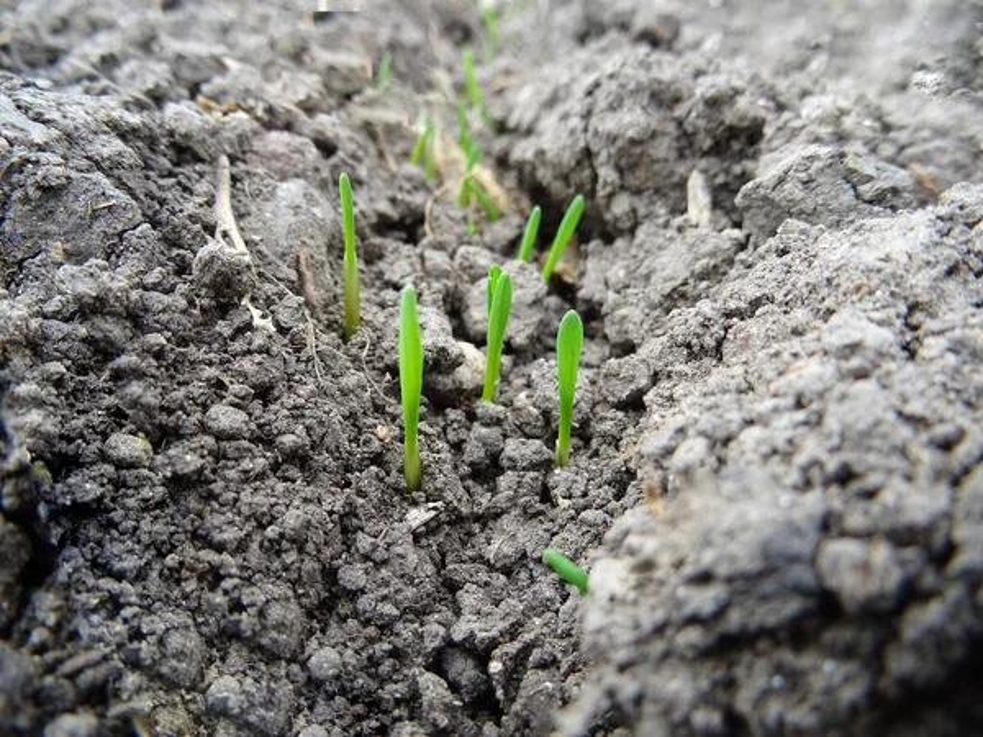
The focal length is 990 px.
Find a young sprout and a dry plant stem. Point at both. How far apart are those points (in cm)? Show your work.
Young sprout: at (410, 384), depth ~ 16.2 cm
Dry plant stem: at (226, 208), depth ~ 18.9 cm
Offset across the image ~ 5.0 cm
Depth offset = 18.9 - 16.2 = 2.7 cm
Straight-line distance = sqrt(offset across the image**2 + depth offset**2) = sqrt(5.0**2 + 2.7**2) = 5.7 cm
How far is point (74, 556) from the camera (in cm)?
14.9
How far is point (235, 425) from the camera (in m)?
0.163
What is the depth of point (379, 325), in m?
0.192
